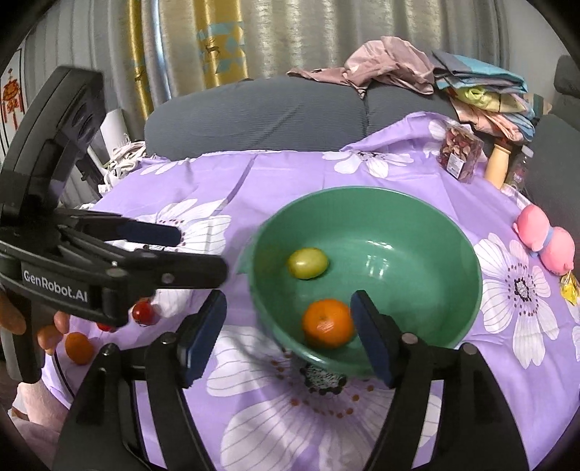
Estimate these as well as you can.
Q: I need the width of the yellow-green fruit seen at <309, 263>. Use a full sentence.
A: To grasp the yellow-green fruit seen at <309, 263>, the gripper must open about 4.4 cm.
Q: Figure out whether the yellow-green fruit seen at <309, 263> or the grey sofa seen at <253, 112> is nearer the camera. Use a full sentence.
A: In the depth comparison of the grey sofa seen at <253, 112> and the yellow-green fruit seen at <309, 263>, the closer one is the yellow-green fruit.
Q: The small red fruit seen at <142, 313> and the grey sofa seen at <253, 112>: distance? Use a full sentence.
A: The grey sofa seen at <253, 112> lies at a distance from the small red fruit seen at <142, 313> of about 56.6 cm.
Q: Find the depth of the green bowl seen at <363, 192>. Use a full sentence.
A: In this image, the depth of the green bowl seen at <363, 192> is roughly 24.1 cm.
